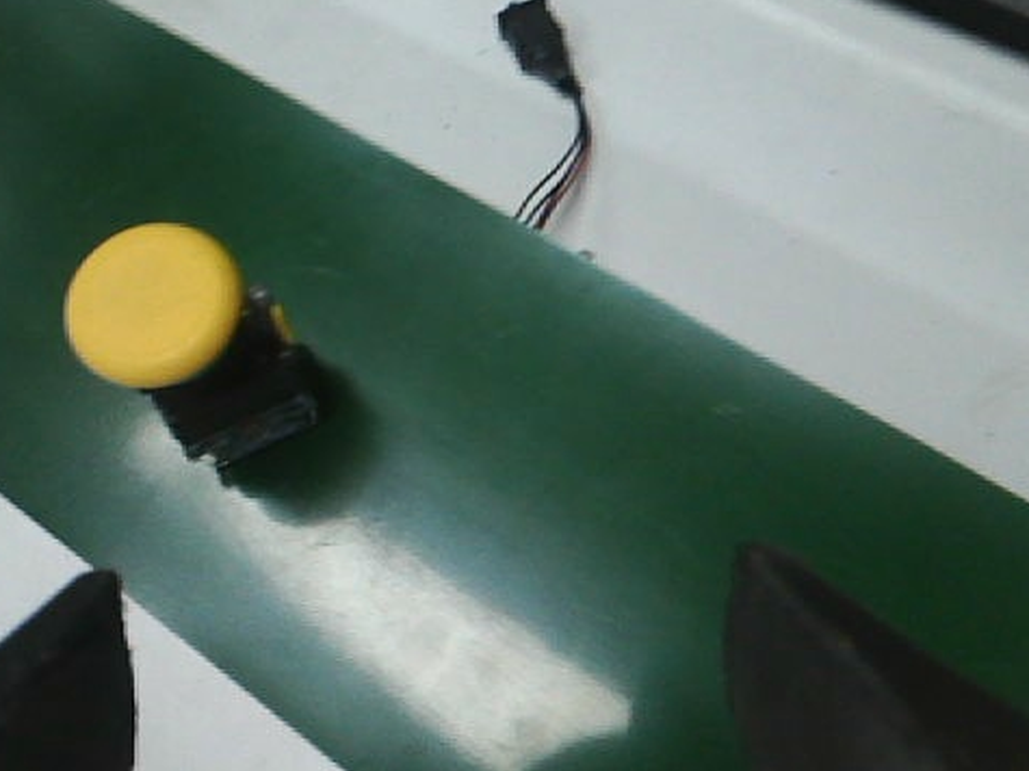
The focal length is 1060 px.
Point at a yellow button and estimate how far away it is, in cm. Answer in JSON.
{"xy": [154, 297], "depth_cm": 20.4}
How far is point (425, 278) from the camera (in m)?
0.30
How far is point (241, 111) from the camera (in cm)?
32.5
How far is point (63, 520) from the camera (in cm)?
28.6
